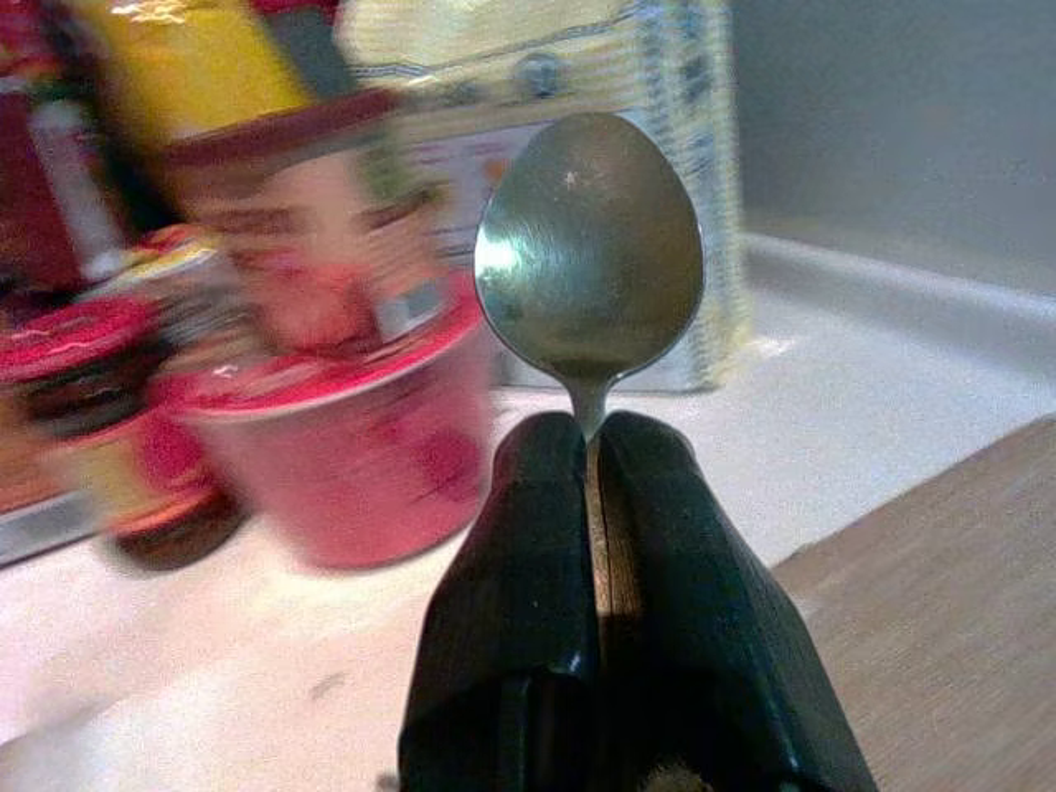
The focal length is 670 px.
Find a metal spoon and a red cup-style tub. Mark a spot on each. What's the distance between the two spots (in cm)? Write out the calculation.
Metal spoon: at (589, 246), depth ≈ 12.3 cm
Red cup-style tub: at (337, 447), depth ≈ 23.2 cm
Difference across the image ≈ 9.1 cm
Depth difference = 23.2 − 12.3 = 10.9 cm
Total distance = √(difference across the image² + depth difference²) = √(9.1² + 10.9²) = 14.2 cm
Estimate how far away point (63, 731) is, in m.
0.221
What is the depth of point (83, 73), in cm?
28.0
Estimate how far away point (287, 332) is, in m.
0.242
